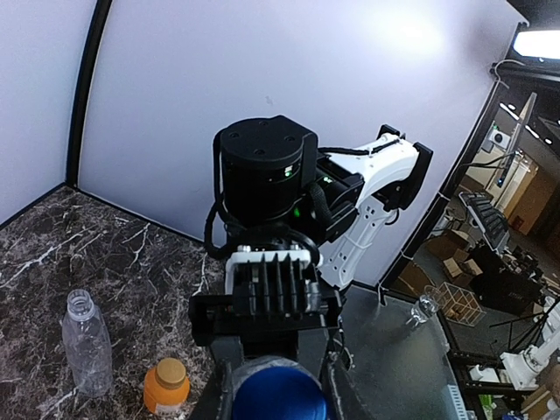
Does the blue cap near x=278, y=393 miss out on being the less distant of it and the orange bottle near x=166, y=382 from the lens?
No.
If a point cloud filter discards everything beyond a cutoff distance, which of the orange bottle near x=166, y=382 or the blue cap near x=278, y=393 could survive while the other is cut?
The blue cap.
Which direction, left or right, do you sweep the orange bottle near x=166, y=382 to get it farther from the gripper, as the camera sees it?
Left.
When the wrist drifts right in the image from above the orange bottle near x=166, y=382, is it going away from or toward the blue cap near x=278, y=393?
Toward.
